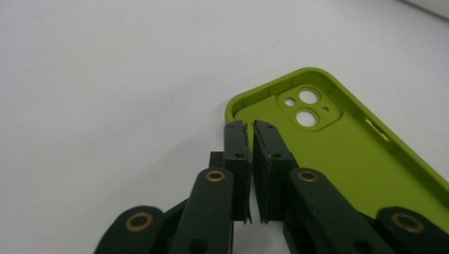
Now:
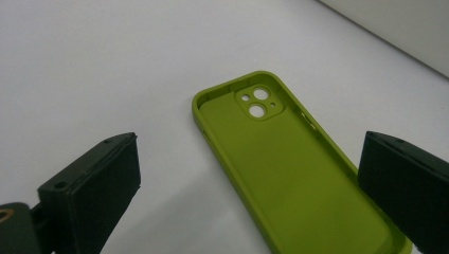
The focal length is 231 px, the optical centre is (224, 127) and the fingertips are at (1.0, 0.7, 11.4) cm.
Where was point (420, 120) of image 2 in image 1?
out of view
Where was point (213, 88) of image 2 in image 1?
[251, 91]
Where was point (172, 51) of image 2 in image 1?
[194, 49]
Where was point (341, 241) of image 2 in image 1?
out of view
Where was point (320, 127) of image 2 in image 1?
[396, 137]
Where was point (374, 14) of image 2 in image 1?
out of view
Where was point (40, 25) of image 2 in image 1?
[47, 28]
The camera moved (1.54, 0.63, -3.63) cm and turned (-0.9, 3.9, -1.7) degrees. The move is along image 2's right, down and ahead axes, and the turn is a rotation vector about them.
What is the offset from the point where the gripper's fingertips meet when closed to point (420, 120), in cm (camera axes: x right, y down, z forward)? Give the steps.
In image 1: out of view, so can't triangulate
Estimated depth ≈ 19.4 cm
Right of the camera ≈ 16.7 cm
Down from the camera ≈ -0.6 cm
From the fingertips = (right, down, depth) - fingertips = (16.7, -0.6, 19.4) - (1.0, 0.7, 11.4) = (15.7, -1.3, 8.0) cm
Would closing now pinch that exact spot? no
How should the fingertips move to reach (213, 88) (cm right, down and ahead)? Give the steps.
In image 1: (251, 91)
Lens distortion: small
Corrected for the turn = (251, 91) rotated by (0.9, -3.9, 1.7) degrees = (236, 88)
Parallax in x = 236 - 213 = 23 px
Pixels from centre = 236 - 224 = 12 px
Depth = (focal length * move right - pixels from centre * move ahead) / parallax = (231 * 1.54 - 12 * (-3.63)) / 23 = (355.74 - (-43.56)) / 23 = 399.3 / 23 = 17.4 cm
Right of the camera = (x - centre x) * depth / focal length = (213 - 224) * 17.4 / 231 = -0.8 cm
Down from the camera = (y - centre y) * depth / focal length = (88 - 127) * 17.4 / 231 = -2.9 cm
From the fingertips = (right, down, depth) - fingertips = (-0.8, -2.9, 17.4) - (1.0, 0.7, 11.4) = (-1.8, -3.6, 6.0) cm
Would closing now pinch that exact spot? no
